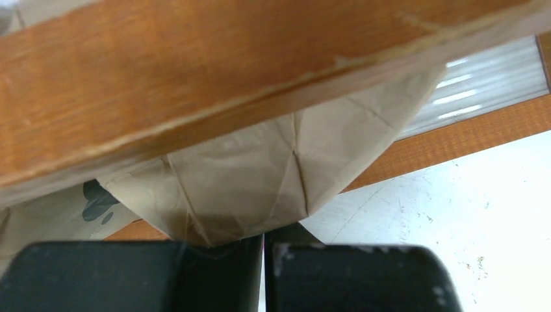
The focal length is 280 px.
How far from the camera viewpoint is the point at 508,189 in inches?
7.19

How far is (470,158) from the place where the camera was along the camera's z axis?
18.3cm

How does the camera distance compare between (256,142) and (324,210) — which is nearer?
(256,142)

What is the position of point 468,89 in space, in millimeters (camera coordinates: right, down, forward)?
(126, -45, 180)

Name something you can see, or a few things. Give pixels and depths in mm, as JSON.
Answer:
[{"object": "brown-wrapped roll", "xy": [260, 175], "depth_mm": 71}]

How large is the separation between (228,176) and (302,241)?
0.026 m

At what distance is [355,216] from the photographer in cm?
19.0

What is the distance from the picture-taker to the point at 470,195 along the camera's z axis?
0.184 metres

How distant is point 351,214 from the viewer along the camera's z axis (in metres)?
0.190

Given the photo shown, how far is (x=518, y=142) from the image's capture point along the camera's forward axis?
18.1 cm

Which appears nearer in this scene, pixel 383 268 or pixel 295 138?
pixel 383 268

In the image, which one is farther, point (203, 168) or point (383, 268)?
point (203, 168)

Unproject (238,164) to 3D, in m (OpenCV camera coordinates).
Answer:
(-0.009, 0.001, 0.070)

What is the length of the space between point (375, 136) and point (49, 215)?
3.60 inches

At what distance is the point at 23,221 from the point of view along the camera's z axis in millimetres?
71

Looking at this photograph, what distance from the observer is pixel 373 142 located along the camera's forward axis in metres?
0.070
